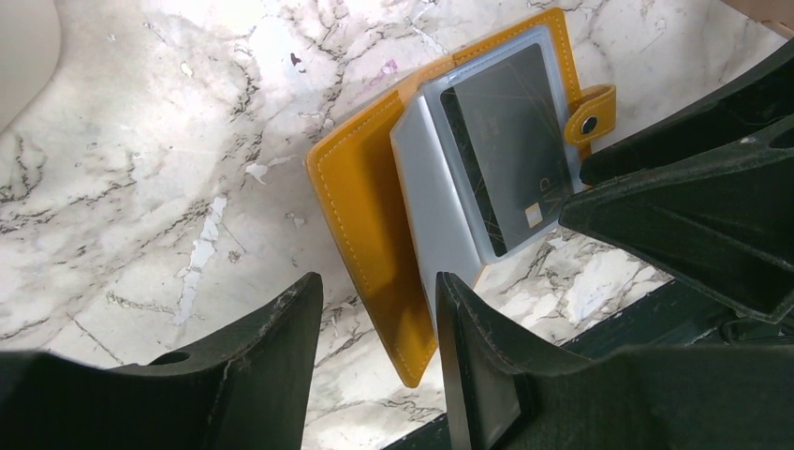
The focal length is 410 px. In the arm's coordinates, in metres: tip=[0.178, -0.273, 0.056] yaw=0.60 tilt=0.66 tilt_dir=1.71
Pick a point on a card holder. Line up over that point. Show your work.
Card holder: pixel (351, 166)
Spot straight below the gripper: (381, 281)
Gap right in the picture: about -0.010 m
Gap up in the picture: about 0.043 m
Picture right, in the arm's axes = (cos(yaw), sin(yaw)) = (cos(0.60), sin(0.60)) = (0.825, 0.565)
Picture up, in the arm's axes = (-sin(yaw), cos(yaw)) = (-0.565, 0.825)
Move = gap right * picture right + gap up * picture up = -0.010 * (0.825, 0.565) + 0.043 * (-0.565, 0.825) = (-0.033, 0.030) m
Goal = tip + move = (0.178, -0.273) + (-0.033, 0.030) = (0.145, -0.243) m
Distance to move = sqrt((-0.033)^2 + 0.030^2) = 0.045 m
Already lined up (within 0.02 m)? 0.045 >= 0.02, so no
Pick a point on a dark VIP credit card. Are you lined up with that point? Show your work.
Dark VIP credit card: pixel (500, 112)
Spot straight below the gripper: (381, 281)
Gap right in the picture: about 0.065 m
Gap up in the picture: about 0.059 m
Picture right, in the arm's axes = (cos(yaw), sin(yaw)) = (cos(0.60), sin(0.60)) = (0.825, 0.565)
Picture up, in the arm's axes = (-sin(yaw), cos(yaw)) = (-0.565, 0.825)
Move = gap right * picture right + gap up * picture up = 0.065 * (0.825, 0.565) + 0.059 * (-0.565, 0.825) = (0.020, 0.085) m
Goal = tip + move = (0.178, -0.273) + (0.020, 0.085) = (0.198, -0.188) m
Distance to move = sqrt(0.020^2 + 0.085^2) = 0.087 m
Lined up (within 0.02 m)? 0.087 >= 0.02, so no
